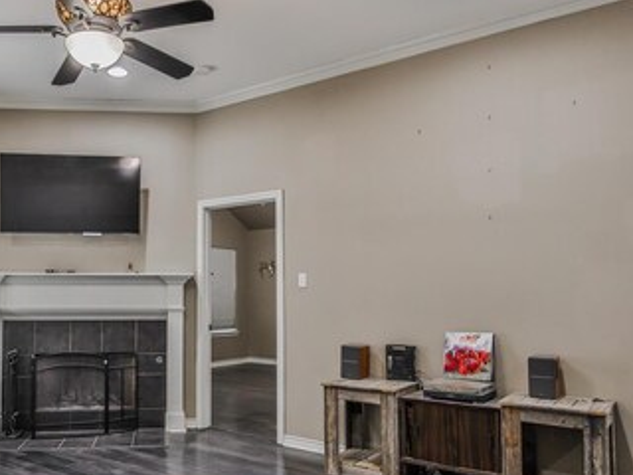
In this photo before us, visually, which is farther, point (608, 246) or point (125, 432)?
point (125, 432)

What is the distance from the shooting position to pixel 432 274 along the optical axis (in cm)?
463

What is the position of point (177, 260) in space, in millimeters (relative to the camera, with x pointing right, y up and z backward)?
(-1372, -223, -5737)

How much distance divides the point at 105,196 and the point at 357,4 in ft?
9.46

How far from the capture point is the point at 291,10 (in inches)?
163

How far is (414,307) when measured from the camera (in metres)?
4.67

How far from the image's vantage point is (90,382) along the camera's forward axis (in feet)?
17.7

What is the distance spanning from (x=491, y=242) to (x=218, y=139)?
2.72 m

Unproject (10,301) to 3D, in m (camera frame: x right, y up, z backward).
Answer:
(-2.79, -0.58, -5.14)

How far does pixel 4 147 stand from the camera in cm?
543

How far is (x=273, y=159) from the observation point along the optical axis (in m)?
5.44

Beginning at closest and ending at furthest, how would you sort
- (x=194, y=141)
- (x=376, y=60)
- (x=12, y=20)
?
(x=12, y=20), (x=376, y=60), (x=194, y=141)

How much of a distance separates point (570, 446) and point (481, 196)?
67.4 inches

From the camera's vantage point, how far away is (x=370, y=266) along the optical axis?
488 centimetres

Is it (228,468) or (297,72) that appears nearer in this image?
(228,468)

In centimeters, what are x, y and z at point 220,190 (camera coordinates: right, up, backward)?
(-94, 44, -572)

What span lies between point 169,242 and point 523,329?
10.5ft

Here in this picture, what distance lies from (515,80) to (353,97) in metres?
1.23

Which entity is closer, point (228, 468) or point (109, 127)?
point (228, 468)

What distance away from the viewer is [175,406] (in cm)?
548

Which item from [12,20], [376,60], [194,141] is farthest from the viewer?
[194,141]

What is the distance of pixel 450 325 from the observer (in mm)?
4508

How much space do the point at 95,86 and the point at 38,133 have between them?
822 millimetres
